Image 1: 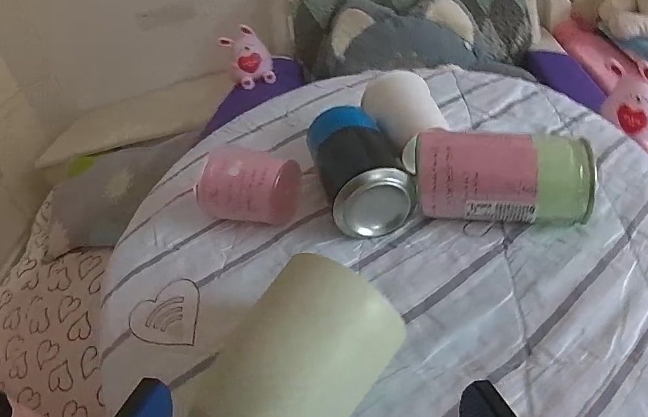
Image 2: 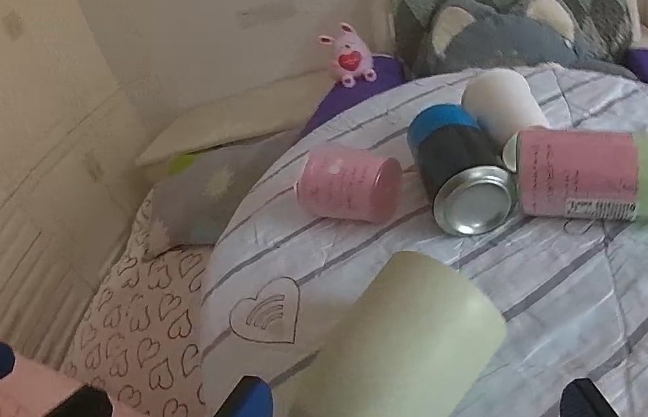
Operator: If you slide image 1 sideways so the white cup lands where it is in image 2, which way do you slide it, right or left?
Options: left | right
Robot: right
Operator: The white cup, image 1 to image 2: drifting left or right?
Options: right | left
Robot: right
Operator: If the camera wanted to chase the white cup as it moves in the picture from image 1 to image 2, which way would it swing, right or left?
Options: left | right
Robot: right
